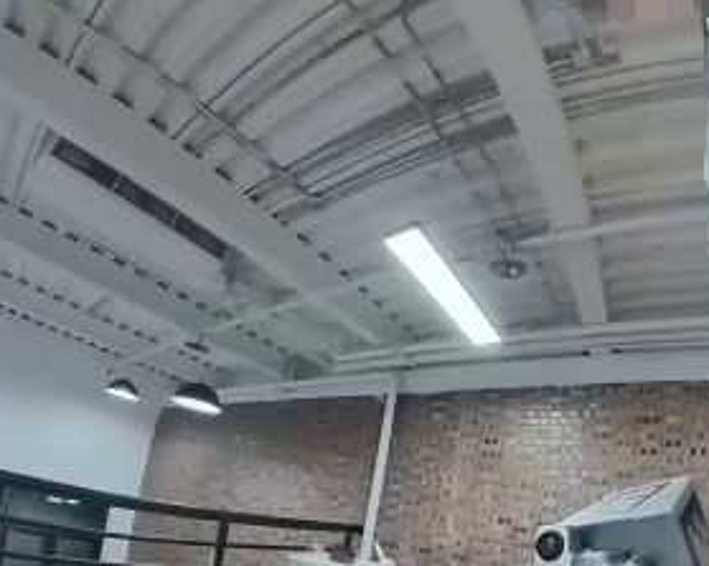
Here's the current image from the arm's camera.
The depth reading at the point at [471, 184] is 318 cm.
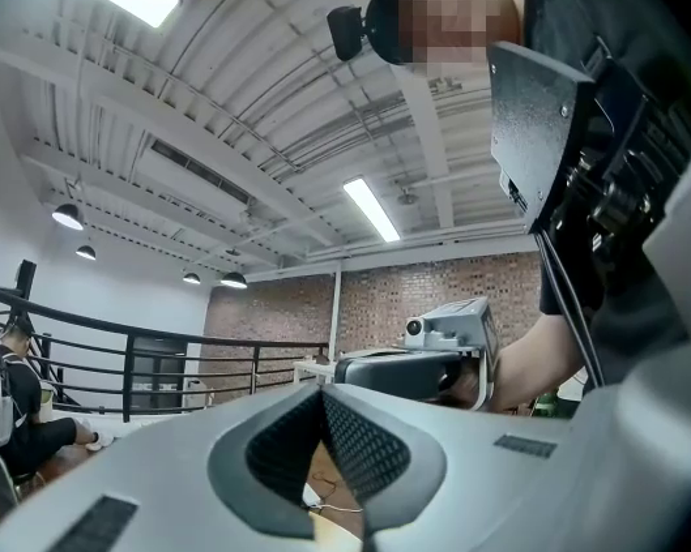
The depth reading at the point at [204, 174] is 249 cm.
